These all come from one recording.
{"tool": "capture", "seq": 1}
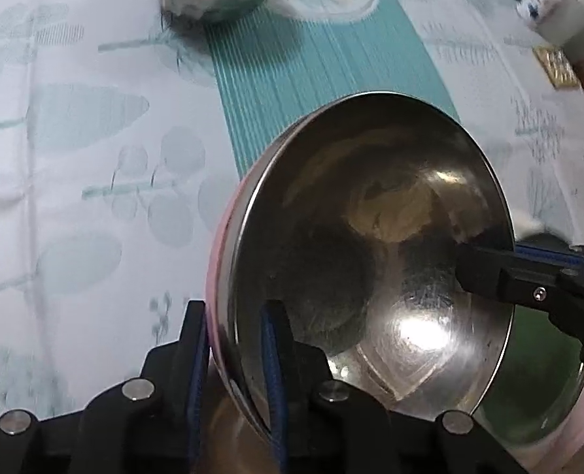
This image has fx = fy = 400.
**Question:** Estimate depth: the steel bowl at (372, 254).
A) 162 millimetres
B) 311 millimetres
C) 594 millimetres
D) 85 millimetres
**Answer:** A) 162 millimetres

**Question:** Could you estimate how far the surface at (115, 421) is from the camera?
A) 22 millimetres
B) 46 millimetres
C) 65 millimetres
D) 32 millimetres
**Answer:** C) 65 millimetres

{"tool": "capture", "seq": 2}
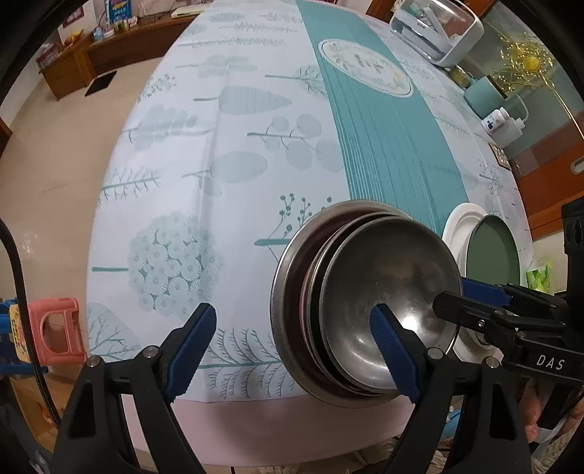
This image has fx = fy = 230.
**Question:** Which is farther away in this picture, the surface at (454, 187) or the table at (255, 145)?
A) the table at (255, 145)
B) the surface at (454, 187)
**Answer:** B) the surface at (454, 187)

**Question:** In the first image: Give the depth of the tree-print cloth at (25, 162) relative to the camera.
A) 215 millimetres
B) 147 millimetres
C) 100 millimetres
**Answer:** A) 215 millimetres

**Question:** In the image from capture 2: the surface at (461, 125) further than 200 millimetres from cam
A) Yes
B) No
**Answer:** A) Yes

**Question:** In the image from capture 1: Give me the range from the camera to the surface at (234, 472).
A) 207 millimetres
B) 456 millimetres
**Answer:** A) 207 millimetres

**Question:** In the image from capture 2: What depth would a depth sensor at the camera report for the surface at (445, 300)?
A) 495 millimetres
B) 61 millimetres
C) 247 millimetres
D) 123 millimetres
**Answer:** D) 123 millimetres

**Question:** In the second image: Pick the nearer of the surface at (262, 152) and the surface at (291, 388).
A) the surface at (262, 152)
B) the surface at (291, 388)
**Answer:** B) the surface at (291, 388)

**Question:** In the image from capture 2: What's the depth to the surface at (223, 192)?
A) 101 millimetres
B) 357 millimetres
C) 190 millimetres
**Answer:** C) 190 millimetres

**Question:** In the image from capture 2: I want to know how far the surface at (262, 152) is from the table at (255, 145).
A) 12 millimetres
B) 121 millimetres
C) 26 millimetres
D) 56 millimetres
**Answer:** A) 12 millimetres

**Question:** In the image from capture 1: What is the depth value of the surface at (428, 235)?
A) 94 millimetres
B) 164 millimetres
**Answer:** B) 164 millimetres

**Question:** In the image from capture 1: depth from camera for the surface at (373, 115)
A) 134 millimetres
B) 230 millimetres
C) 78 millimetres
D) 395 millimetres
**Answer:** A) 134 millimetres

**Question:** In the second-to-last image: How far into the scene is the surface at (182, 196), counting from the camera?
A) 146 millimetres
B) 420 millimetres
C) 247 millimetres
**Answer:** C) 247 millimetres

